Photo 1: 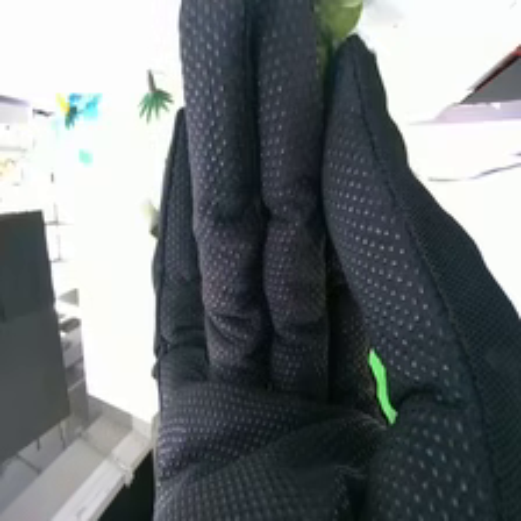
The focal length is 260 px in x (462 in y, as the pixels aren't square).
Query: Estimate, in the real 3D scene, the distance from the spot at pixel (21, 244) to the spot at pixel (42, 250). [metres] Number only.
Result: 0.050
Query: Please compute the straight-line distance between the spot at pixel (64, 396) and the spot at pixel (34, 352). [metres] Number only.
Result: 0.109
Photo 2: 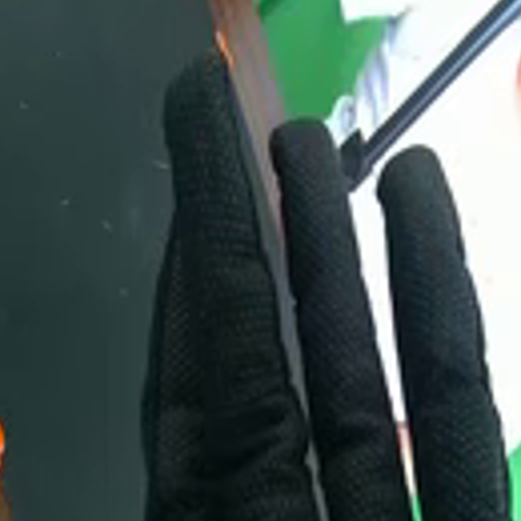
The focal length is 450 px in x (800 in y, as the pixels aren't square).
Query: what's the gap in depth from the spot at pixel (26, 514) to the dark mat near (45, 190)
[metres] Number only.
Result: 0.054
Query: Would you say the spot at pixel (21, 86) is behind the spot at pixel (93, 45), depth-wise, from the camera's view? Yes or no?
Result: no
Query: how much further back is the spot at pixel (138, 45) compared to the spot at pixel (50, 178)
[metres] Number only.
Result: 0.095
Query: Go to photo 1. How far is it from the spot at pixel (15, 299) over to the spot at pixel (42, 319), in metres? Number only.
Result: 0.072
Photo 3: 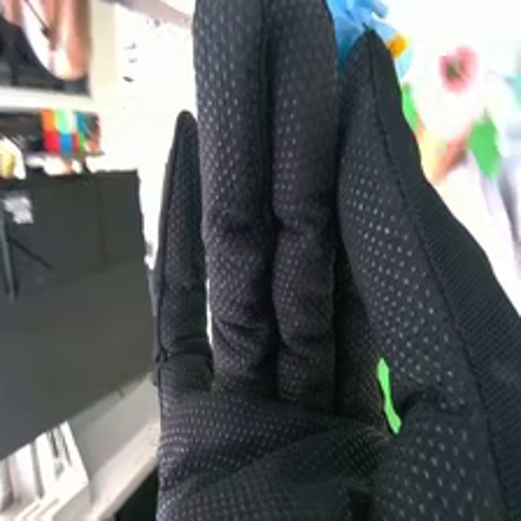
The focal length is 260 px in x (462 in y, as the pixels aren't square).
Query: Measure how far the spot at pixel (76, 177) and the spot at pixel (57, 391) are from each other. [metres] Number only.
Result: 0.304
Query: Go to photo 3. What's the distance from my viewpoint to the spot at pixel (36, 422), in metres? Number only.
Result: 0.623
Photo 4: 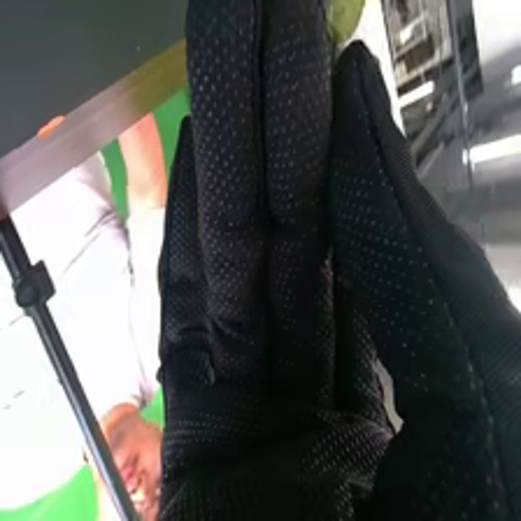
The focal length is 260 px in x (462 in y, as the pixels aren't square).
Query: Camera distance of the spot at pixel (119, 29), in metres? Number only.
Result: 0.219
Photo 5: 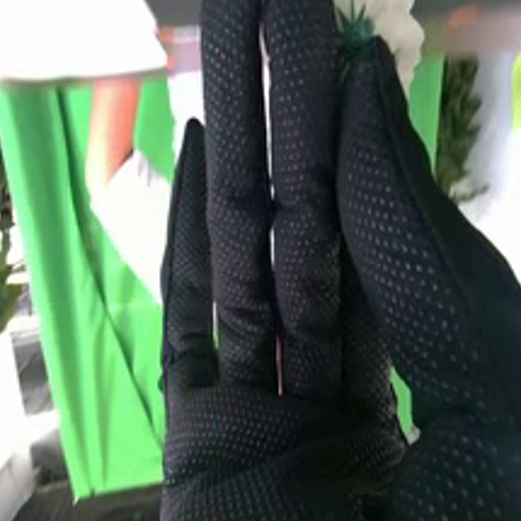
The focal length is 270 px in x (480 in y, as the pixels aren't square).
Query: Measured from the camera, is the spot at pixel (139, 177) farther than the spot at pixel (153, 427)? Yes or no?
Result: no
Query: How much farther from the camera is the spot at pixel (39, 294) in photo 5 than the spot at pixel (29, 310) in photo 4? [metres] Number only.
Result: 0.961
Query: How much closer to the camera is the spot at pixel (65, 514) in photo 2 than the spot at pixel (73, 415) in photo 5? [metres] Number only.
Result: 1.244
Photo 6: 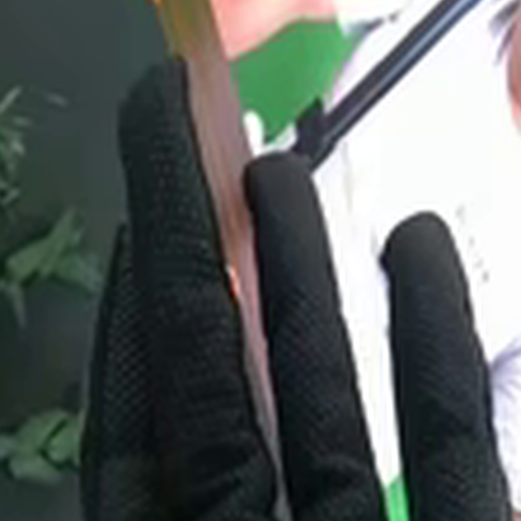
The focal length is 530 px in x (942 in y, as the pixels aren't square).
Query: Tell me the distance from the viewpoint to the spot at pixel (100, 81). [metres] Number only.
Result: 0.322
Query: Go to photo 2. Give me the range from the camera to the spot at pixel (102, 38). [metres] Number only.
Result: 0.300
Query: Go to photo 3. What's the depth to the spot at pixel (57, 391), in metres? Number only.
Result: 0.648
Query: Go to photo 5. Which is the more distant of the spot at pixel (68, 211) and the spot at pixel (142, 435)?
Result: spot at pixel (142, 435)
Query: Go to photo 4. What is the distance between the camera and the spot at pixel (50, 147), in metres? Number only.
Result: 0.248
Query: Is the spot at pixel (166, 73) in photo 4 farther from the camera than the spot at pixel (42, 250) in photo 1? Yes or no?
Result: no
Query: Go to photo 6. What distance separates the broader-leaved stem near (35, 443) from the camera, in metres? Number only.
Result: 0.205
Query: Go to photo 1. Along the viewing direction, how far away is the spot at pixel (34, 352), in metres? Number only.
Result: 0.720
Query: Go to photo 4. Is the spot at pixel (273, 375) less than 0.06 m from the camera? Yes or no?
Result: no
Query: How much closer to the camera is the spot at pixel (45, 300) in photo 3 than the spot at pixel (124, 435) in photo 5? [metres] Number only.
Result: 0.866
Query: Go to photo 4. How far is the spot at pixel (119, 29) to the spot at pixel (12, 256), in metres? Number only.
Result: 0.244
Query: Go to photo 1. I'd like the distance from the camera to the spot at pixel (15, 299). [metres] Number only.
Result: 0.691
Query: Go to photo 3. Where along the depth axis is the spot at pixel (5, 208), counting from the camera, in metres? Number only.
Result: 0.571
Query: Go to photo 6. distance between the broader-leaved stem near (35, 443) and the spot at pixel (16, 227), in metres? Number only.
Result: 0.056
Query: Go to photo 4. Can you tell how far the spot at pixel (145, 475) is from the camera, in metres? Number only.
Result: 0.652
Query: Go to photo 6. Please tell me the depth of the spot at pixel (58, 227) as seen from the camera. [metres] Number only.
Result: 0.250
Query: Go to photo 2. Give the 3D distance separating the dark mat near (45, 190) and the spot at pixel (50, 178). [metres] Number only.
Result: 0.005
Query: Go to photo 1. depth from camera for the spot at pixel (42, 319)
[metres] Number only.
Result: 0.745
